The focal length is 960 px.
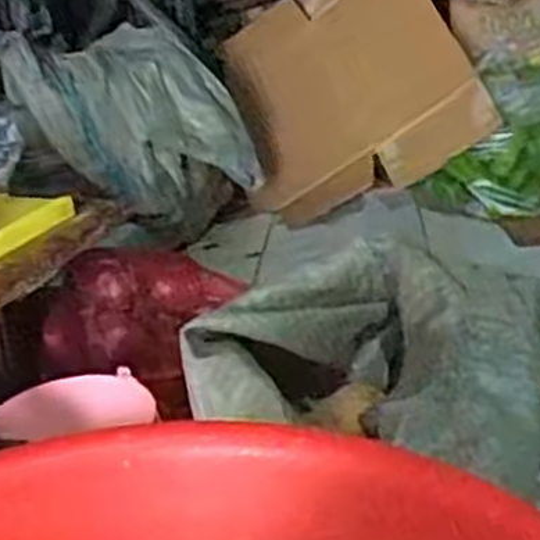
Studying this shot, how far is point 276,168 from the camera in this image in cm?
184.5

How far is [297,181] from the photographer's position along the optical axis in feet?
6.159

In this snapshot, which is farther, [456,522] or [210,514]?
[210,514]

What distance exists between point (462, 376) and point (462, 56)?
1320 mm

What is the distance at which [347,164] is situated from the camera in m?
1.934

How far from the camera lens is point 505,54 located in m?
2.062

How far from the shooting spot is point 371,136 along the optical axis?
194.1cm

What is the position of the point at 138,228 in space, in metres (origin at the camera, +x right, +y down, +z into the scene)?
(-0.221, -0.070, 1.603)

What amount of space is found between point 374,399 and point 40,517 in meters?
0.564

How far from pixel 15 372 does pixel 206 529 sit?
0.654 metres

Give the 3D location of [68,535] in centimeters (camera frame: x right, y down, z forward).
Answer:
(-9.9, 13.0, 47.2)

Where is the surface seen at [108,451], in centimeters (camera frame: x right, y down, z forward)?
(-8.1, 9.2, 48.6)

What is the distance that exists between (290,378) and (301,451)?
0.543m

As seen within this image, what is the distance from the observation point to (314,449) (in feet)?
1.587

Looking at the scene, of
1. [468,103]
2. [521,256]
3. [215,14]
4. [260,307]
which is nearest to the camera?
[260,307]

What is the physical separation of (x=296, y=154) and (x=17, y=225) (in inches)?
37.56

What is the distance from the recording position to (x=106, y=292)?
120.0cm

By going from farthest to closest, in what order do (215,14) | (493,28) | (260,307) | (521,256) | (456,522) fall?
(215,14) > (493,28) > (521,256) > (260,307) > (456,522)

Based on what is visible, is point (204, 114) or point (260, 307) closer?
point (260, 307)

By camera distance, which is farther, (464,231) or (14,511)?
(464,231)

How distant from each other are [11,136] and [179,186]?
1.646ft

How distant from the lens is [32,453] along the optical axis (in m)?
0.478

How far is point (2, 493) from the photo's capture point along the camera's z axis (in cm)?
45.7
